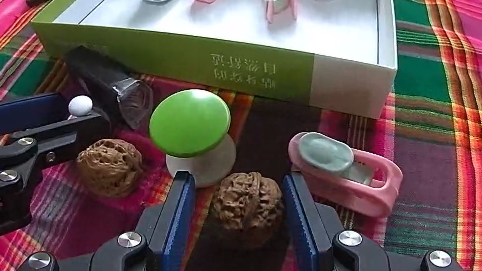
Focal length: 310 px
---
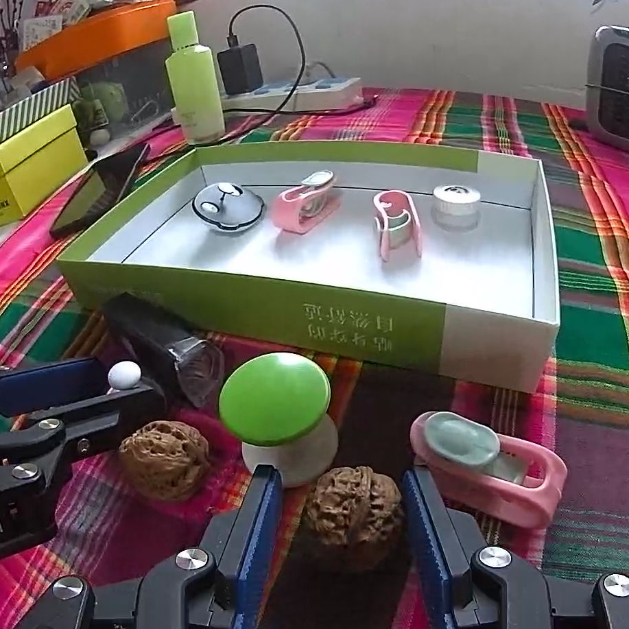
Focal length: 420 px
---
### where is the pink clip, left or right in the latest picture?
right

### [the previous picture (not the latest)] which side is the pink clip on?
right

